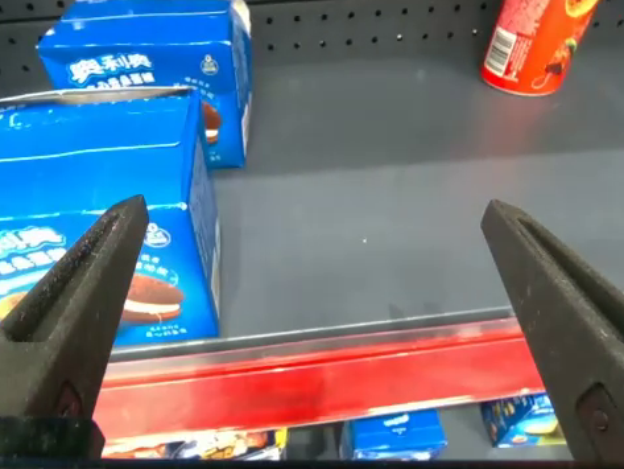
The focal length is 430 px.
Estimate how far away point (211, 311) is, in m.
0.189
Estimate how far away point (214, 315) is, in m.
0.192
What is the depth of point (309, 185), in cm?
27.5
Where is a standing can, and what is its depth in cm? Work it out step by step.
Pixel: (532, 40)
Edges: (496, 23), (576, 50)
Size in pixels = sqrt((576 - 496)**2 + (50 - 23)**2) = 84 px
Real size ~ 6.3 cm
Depth = focal length * real size / size in pixels = 430 * 6.3 / 84 = 32.2 cm
